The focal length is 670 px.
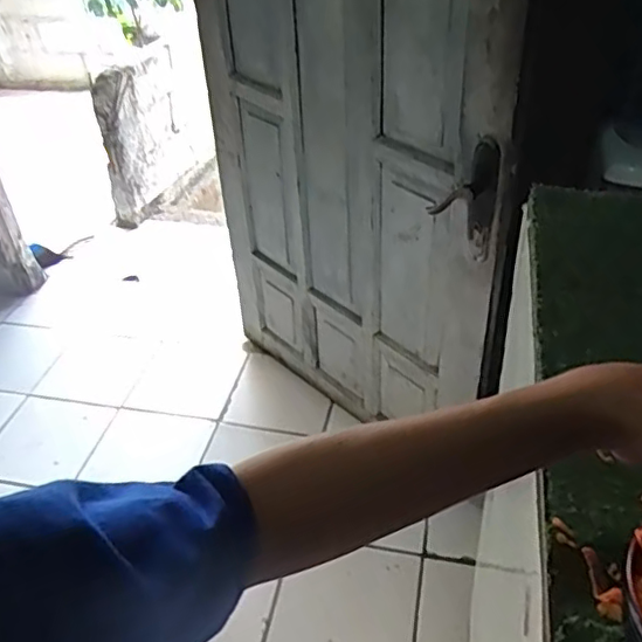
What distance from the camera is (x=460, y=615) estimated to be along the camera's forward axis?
1448 millimetres

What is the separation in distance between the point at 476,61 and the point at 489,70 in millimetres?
28

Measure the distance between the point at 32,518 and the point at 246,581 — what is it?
157mm

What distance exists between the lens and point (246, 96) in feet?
5.254

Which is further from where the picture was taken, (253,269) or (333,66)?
(253,269)

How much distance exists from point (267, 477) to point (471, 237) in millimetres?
957

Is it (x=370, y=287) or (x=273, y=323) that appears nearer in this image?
(x=370, y=287)

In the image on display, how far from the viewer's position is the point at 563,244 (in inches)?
27.27

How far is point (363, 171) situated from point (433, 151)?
0.711 ft

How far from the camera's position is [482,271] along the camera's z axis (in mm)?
1258

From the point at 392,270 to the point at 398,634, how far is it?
30.89 inches

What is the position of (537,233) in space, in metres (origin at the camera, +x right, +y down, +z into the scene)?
(0.240, -0.098, 0.737)

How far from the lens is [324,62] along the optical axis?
4.391ft

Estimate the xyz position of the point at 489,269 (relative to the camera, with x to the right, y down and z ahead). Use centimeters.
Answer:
(31.3, -9.8, 124.1)

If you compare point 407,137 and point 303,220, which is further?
point 303,220

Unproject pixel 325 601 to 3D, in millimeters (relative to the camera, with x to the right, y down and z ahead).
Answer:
(11, 648, 1599)

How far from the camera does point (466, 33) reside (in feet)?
3.400

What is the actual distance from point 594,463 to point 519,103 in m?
0.725

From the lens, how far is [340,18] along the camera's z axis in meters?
1.240

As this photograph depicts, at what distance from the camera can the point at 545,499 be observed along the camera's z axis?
467 millimetres

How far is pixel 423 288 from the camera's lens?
1465 mm

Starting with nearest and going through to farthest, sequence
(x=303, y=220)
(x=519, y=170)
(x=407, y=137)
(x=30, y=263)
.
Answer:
1. (x=519, y=170)
2. (x=407, y=137)
3. (x=303, y=220)
4. (x=30, y=263)

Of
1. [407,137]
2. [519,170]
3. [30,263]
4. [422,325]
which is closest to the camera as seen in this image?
[519,170]
